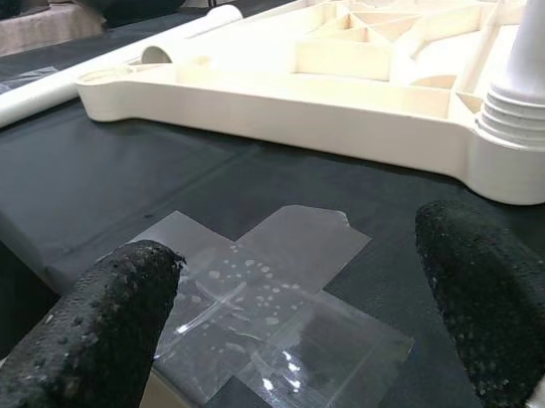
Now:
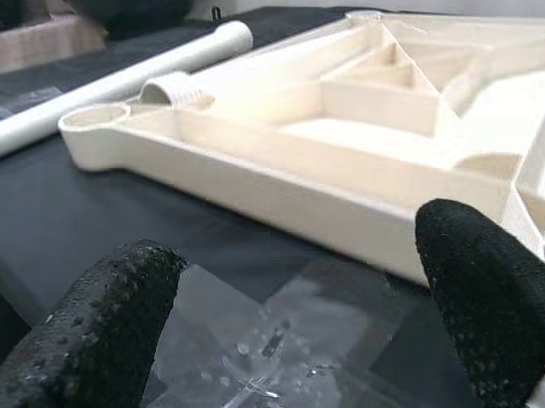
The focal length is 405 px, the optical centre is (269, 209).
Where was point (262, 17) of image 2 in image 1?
[255, 3]
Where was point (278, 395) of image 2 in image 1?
[242, 308]
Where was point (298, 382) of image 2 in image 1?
[260, 299]
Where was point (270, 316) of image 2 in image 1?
[241, 249]
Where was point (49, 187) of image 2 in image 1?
[46, 152]
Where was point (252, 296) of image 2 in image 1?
[226, 236]
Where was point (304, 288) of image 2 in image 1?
[275, 228]
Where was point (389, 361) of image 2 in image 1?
[341, 282]
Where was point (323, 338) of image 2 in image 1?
[285, 265]
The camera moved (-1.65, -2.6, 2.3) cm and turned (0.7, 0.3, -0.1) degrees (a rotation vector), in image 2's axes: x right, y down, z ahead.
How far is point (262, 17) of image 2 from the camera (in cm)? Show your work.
Same point in image 1: (255, 3)
Lens distortion: small
Corrected for the turn = (255, 3) rotated by (-0.7, -0.3, 0.1) degrees = (253, 9)
Shift in x = 253 - 262 = -9 px, too small to triangulate
Depth by eye: about 85.2 cm
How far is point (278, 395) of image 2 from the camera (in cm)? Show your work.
Same point in image 1: (242, 308)
Lens distortion: small
Corrected for the turn = (242, 308) rotated by (-0.7, -0.3, 0.1) degrees = (240, 313)
Shift in y = 313 - 395 = -82 px
Pixels from centre = 313 - 209 = 104 px
Depth = (focal length * move down - pixels from centre * move ahead) / shift = (405 * (-2.6) - 104 * 2.3) / (-82) = (-1053 - 239.2) / (-82) = -1292.2 / (-82) = 15.8 cm
